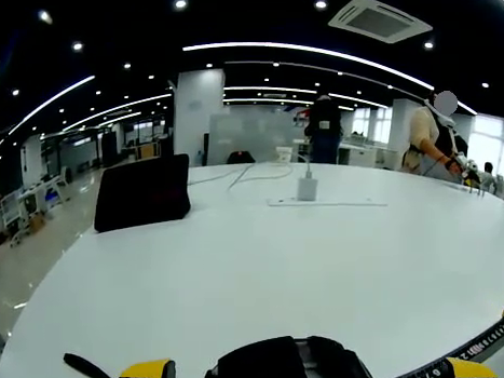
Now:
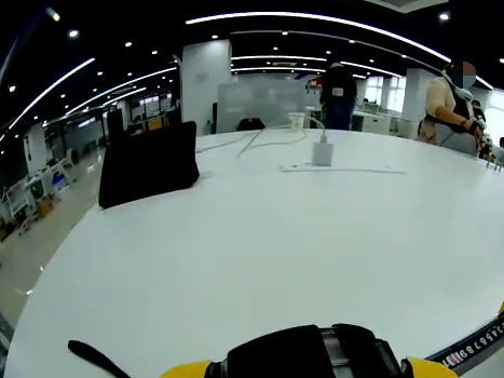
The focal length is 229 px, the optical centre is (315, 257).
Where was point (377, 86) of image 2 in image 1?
[364, 118]
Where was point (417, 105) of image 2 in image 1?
[402, 135]
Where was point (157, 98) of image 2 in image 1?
[150, 124]
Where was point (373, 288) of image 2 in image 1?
[353, 315]
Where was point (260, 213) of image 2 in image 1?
[248, 246]
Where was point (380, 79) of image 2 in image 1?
[367, 110]
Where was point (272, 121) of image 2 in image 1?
[261, 154]
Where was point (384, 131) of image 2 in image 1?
[370, 163]
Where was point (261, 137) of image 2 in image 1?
[250, 172]
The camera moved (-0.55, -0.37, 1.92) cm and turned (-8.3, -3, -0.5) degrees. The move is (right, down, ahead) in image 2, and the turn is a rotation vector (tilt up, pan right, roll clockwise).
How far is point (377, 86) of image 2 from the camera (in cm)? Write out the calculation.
Match in image 1: (364, 118)
Lens distortion: too large to triangulate
Estimated depth ~ 488.7 cm
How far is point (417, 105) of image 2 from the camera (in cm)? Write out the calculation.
Match in image 1: (402, 135)
Lens distortion: too large to triangulate
Estimated depth ~ 451.9 cm
